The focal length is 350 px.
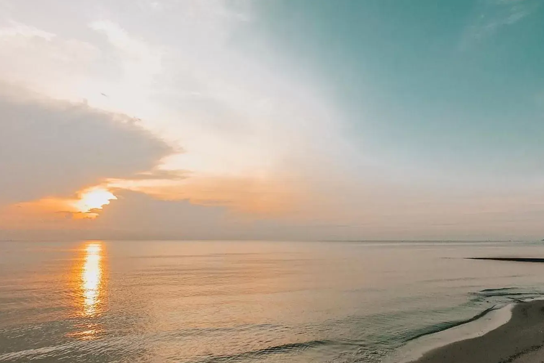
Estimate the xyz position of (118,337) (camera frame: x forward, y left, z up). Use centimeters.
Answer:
(2385, 1028, -1060)

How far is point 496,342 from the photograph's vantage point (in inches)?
702

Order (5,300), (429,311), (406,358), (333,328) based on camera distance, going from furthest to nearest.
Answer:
(5,300)
(429,311)
(333,328)
(406,358)

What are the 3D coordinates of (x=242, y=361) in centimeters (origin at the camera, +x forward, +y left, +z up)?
(1752, 146, -926)

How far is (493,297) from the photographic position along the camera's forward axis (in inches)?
1423

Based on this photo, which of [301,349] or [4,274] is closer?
[301,349]

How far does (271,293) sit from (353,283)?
48.4 ft

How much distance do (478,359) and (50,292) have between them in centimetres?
5167

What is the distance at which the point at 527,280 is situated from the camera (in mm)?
52404

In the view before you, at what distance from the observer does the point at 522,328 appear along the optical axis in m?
20.5

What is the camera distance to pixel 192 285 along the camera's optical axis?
54179 mm

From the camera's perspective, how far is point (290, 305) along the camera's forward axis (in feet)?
114

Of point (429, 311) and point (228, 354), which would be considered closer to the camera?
point (228, 354)

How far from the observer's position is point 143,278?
67.9m

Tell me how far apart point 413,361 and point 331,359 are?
3.97 meters

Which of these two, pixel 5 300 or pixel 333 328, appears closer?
pixel 333 328

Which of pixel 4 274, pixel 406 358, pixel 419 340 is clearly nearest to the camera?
pixel 406 358

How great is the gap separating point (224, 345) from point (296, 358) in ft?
16.7

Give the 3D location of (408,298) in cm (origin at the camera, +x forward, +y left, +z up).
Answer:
(3642, -1474, -1272)

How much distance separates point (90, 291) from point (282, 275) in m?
34.4

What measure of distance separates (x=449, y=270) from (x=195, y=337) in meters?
66.3

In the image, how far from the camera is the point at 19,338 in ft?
78.4

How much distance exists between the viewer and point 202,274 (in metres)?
76.0
